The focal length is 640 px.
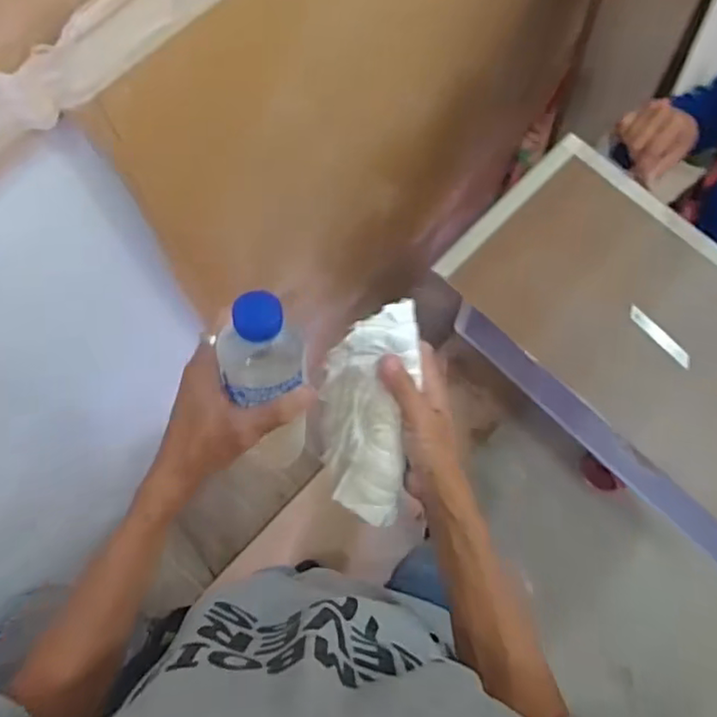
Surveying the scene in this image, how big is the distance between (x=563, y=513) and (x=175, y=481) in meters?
1.281

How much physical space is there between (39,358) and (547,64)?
104.4 cm

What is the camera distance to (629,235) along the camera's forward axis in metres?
0.857

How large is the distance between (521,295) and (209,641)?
69.0cm

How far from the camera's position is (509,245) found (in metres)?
0.909

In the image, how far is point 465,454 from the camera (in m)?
1.544

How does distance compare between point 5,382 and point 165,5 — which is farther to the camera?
point 5,382

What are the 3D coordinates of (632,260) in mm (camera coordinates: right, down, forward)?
(372, -133, 863)

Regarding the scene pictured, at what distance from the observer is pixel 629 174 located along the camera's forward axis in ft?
3.016

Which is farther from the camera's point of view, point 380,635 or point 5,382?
point 5,382

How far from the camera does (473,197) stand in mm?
1412

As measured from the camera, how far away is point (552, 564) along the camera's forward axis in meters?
1.541

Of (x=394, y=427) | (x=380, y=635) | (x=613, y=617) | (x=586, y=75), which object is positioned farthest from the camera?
(x=613, y=617)

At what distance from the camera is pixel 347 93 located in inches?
35.30

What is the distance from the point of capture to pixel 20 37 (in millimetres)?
364

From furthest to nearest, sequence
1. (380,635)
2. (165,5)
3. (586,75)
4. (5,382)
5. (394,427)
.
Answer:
(586,75) → (5,382) → (394,427) → (380,635) → (165,5)

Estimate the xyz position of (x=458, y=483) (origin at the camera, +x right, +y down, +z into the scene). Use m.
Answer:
(0.082, 0.103, 0.522)

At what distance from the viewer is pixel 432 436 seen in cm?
51.9

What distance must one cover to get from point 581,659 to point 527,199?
1172mm

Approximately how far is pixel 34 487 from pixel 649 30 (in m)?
1.230

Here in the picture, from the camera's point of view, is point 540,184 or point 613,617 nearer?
point 540,184

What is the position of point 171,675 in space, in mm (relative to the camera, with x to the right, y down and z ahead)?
(-100, 169, 340)

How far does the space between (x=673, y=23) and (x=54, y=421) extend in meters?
1.230
